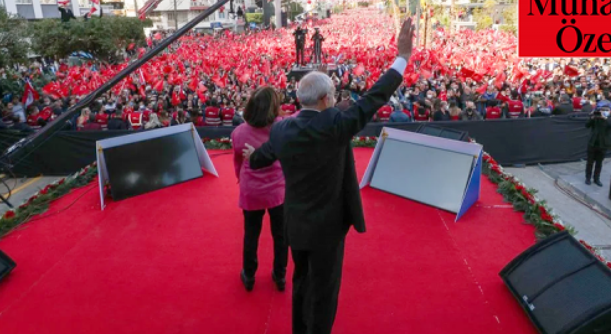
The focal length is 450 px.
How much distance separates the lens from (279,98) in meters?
3.95

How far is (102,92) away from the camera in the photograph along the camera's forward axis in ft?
17.3

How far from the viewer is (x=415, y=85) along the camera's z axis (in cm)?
1503

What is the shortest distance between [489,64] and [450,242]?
14.7m

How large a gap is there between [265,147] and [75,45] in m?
23.3

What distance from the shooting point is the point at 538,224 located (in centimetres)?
515

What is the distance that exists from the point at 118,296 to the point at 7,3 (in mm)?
30266

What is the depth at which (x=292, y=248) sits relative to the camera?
288cm

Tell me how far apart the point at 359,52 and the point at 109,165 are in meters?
19.7

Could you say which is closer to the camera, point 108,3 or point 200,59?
point 200,59

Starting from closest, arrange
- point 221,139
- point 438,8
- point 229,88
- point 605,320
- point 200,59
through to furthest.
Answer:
point 605,320 < point 221,139 < point 229,88 < point 200,59 < point 438,8

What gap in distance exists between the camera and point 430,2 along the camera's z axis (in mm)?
26933

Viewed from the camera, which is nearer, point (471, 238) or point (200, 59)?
point (471, 238)

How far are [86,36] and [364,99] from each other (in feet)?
77.8

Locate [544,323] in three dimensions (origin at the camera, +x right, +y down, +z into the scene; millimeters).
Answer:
(1746, 1142, 3303)

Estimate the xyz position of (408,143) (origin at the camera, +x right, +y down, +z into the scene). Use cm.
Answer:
(145, -33, 630)

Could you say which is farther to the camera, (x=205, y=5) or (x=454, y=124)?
(x=205, y=5)

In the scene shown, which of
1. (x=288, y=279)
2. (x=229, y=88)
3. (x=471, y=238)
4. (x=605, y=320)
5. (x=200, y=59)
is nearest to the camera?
(x=605, y=320)

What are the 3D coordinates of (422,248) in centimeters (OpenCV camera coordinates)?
(124, 87, 479)

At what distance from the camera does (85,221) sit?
573 centimetres

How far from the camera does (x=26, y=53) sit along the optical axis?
13094 mm

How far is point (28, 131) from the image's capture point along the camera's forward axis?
10.3 m

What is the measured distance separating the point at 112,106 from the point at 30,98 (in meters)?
2.45
